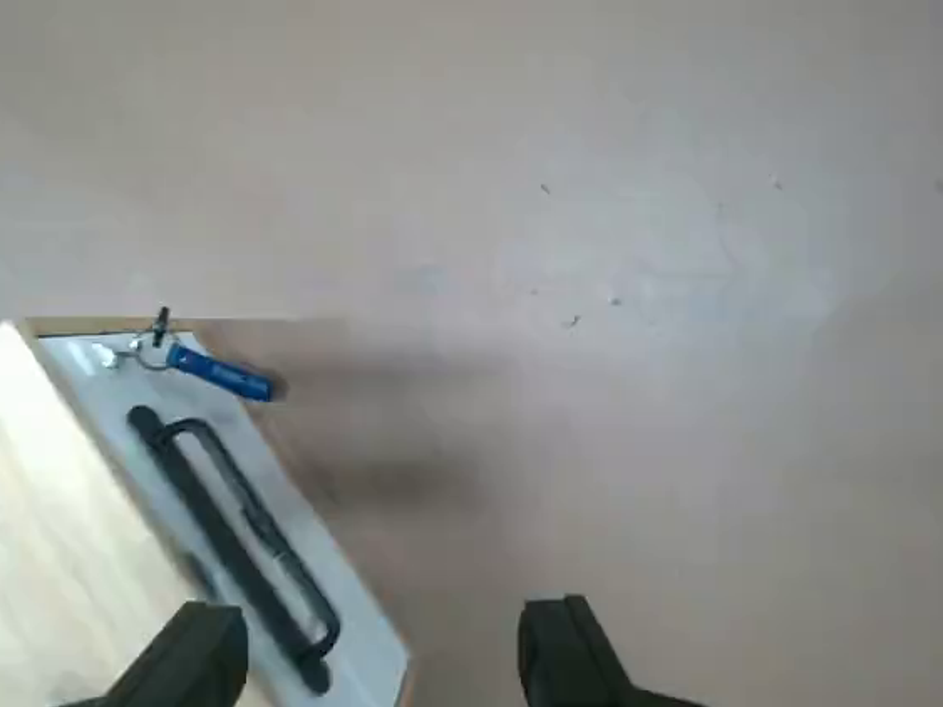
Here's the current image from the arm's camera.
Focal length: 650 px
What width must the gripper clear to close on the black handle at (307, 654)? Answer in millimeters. 39
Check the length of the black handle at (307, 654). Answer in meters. 0.166
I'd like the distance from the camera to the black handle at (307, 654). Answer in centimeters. 38.6
